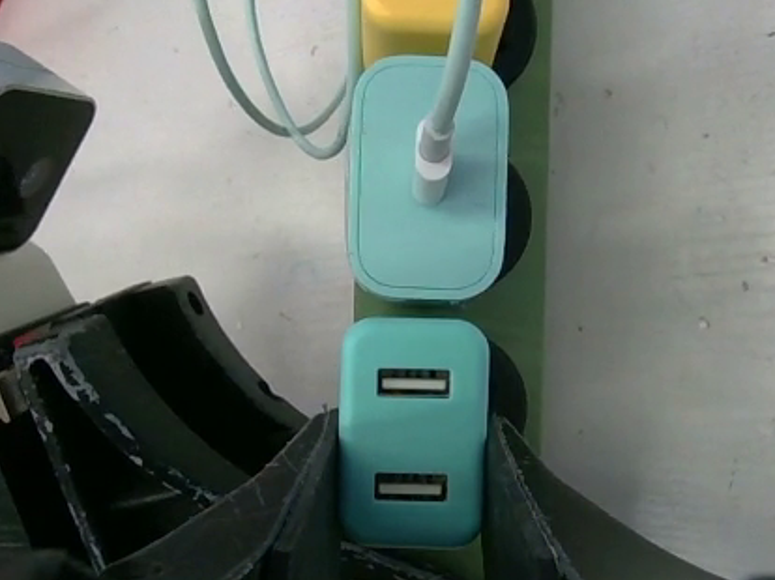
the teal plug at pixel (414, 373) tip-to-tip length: 4.1 centimetres.
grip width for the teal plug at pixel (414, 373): 2.5 centimetres.
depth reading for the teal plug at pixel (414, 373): 12.8 centimetres.
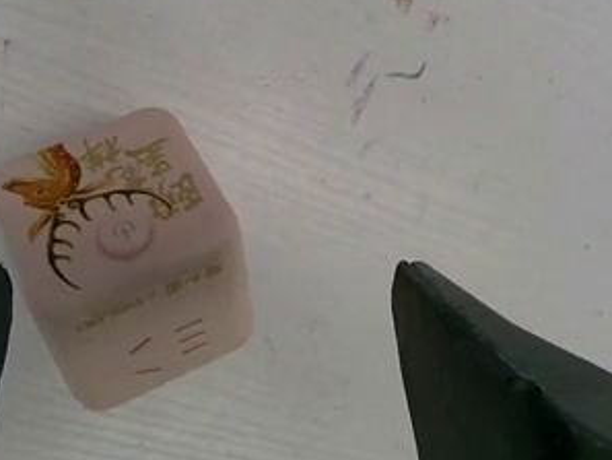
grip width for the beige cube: 5.5 centimetres.
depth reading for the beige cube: 20.3 centimetres.
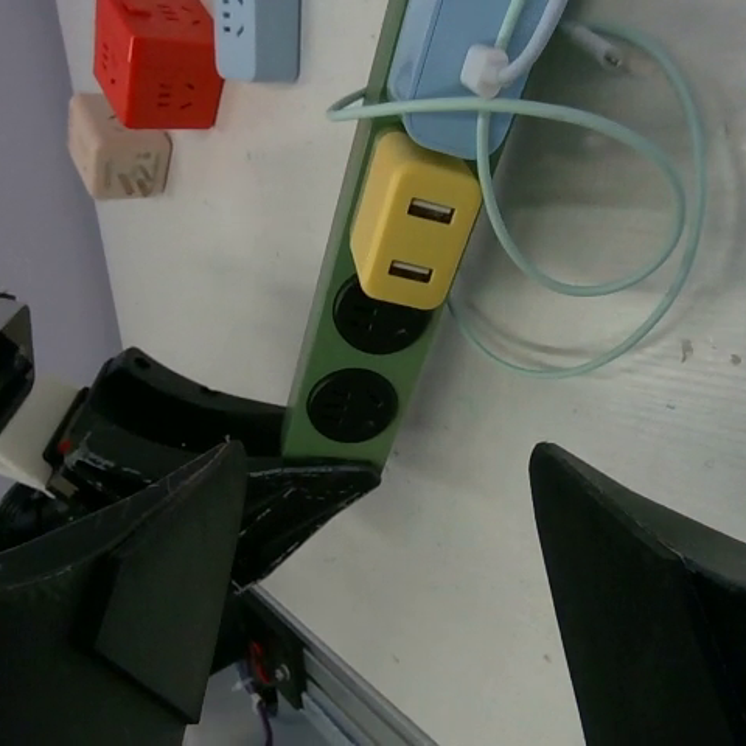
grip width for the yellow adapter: 3.3 centimetres.
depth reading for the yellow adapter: 15.9 centimetres.
